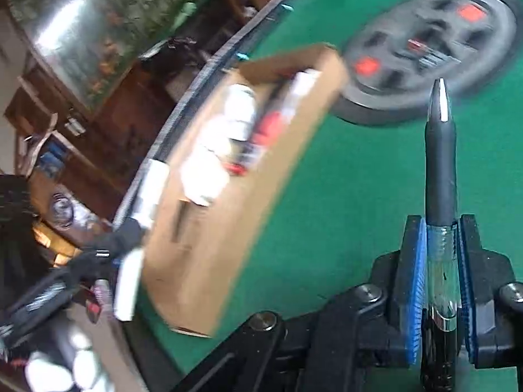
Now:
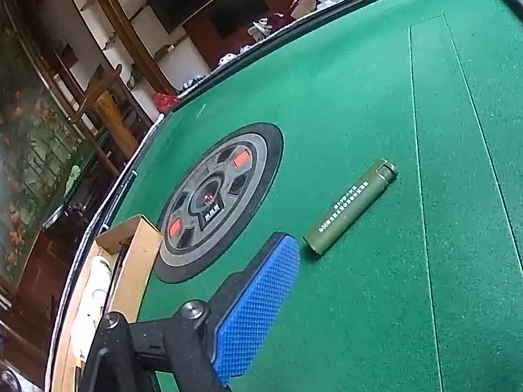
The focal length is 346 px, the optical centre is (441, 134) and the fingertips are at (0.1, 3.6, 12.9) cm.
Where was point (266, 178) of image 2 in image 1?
[519, 39]
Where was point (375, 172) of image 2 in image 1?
out of view
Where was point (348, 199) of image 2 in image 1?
out of view
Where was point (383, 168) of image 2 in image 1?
out of view
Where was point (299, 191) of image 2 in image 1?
out of view
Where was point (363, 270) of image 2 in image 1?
out of view
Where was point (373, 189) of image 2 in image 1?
out of view
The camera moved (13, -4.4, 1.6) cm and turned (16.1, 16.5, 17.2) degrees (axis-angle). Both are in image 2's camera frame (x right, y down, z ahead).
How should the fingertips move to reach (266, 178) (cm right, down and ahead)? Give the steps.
In image 1: (519, 39)
Lens distortion: too large to triangulate
Estimated depth ≈ 29.7 cm
Right of the camera ≈ -16.6 cm
Down from the camera ≈ 4.2 cm
Offset = (right, down, depth) - fingertips = (-16.6, 4.2, 29.7) - (0.1, 3.6, 12.9) = (-16.7, 0.6, 16.8) cm
If I closed now, would that point be between the fingertips? no
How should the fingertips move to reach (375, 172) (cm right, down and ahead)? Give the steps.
In image 1: out of view, so can't triangulate
Estimated depth ≈ 23.1 cm
Right of the camera = (x - centre x) * depth / focal length = (375 - 441) * 23.1 / 346 = -4.4 cm
Down from the camera = (y - centre y) * depth / focal length = (172 - 134) * 23.1 / 346 = 2.5 cm
Offset = (right, down, depth) - fingertips = (-4.4, 2.5, 23.1) - (0.1, 3.6, 12.9) = (-4.5, -1.1, 10.2) cm
If I closed now, would that point be between the fingertips? no
